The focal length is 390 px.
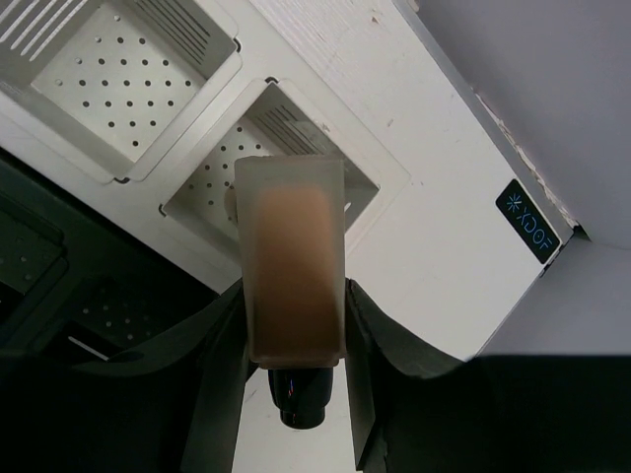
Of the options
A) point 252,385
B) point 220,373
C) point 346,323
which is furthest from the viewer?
point 252,385

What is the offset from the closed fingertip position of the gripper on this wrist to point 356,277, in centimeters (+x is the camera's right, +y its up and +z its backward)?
(4.3, -1.5, -20.2)

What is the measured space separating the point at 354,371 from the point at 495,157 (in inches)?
13.38

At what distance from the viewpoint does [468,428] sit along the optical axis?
3.6 centimetres

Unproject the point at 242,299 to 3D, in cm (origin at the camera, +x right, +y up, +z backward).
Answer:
(-2.3, -1.8, -12.0)

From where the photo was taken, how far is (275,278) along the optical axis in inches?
4.80

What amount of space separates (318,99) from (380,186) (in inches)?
2.07

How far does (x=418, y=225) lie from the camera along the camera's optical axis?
1.184 ft

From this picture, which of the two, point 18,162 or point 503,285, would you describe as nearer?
point 18,162

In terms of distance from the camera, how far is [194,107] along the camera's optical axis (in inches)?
6.23

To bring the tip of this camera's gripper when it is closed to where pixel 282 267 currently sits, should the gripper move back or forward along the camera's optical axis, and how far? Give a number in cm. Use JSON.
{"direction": "back", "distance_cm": 2.8}

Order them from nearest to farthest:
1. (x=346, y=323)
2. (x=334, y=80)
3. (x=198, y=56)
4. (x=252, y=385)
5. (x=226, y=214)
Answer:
(x=346, y=323) < (x=198, y=56) < (x=226, y=214) < (x=334, y=80) < (x=252, y=385)

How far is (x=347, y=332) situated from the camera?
119mm

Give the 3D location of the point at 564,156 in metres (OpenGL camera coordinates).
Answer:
(0.239, 0.083, -0.368)

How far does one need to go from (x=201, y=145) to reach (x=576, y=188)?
396 mm

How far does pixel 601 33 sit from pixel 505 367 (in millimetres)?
307

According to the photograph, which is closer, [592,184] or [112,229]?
[112,229]

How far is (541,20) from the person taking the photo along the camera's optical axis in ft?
0.875

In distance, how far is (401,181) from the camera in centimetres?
19.9

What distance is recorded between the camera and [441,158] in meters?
0.354

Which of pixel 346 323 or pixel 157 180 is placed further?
pixel 157 180

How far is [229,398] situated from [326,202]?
0.062 metres

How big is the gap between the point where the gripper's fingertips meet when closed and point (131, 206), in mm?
77

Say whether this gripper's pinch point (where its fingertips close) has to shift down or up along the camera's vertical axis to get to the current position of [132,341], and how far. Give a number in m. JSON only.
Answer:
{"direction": "down", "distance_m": 0.054}

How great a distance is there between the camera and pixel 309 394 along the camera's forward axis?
0.137 metres

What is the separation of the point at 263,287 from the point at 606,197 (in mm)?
398

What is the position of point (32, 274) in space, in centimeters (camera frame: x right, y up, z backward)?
(-18.3, -2.1, -24.6)
